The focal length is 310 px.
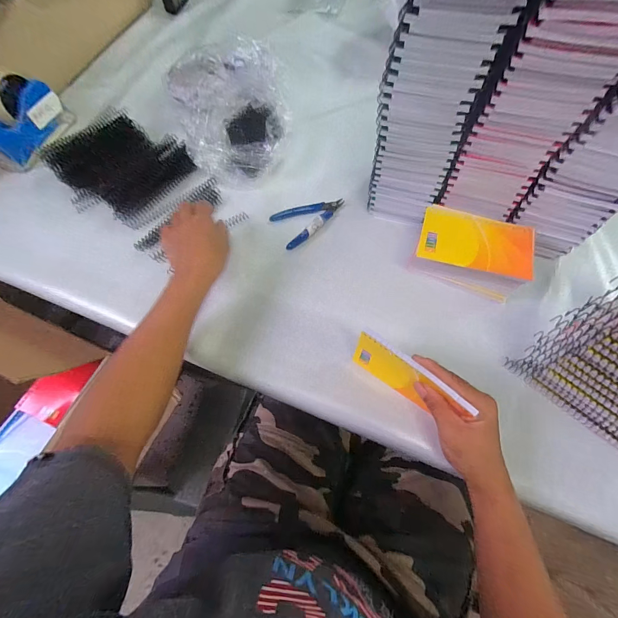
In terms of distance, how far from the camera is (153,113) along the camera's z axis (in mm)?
664

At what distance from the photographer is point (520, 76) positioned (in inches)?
11.23

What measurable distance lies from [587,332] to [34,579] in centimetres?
43.3

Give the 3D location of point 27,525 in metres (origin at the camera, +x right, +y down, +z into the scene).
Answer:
(-0.171, 0.132, 0.191)

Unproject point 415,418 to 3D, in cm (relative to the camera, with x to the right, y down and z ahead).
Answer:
(12.2, 12.5, 36.0)

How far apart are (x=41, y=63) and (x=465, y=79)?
2.542 ft

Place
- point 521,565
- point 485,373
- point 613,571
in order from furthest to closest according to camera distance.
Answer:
point 613,571 → point 485,373 → point 521,565

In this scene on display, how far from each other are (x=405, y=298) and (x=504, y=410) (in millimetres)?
174

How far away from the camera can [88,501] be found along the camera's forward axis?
22.3 centimetres

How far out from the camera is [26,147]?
1.844 ft

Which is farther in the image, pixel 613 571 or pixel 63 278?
pixel 613 571

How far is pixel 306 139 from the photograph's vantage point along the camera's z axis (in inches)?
22.84

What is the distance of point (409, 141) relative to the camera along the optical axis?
1.220 ft

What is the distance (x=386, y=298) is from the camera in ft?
1.412

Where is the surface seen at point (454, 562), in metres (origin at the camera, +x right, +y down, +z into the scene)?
(0.186, 0.324, 0.402)

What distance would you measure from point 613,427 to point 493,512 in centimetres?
16.1

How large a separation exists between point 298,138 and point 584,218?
17.74 inches

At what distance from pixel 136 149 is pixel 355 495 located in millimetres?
660

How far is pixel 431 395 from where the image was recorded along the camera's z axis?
1.042ft

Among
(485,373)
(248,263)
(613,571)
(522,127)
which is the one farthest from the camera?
(613,571)

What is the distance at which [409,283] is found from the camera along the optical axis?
436 mm

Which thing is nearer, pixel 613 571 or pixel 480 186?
pixel 480 186
